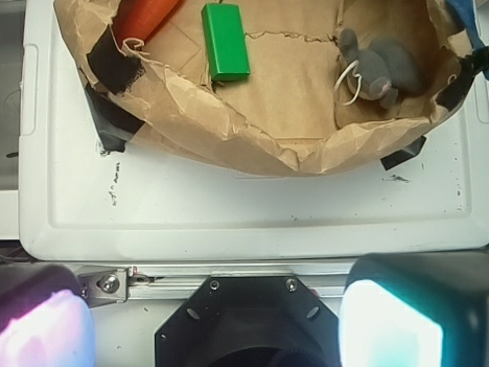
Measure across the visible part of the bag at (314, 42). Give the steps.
Physical span ≈ 22.4 cm
Edges: (66, 42), (472, 42)
Span in the image = 472 - 66 = 406 px
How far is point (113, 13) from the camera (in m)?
0.188
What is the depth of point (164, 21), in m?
0.298
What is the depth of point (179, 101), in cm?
17.3
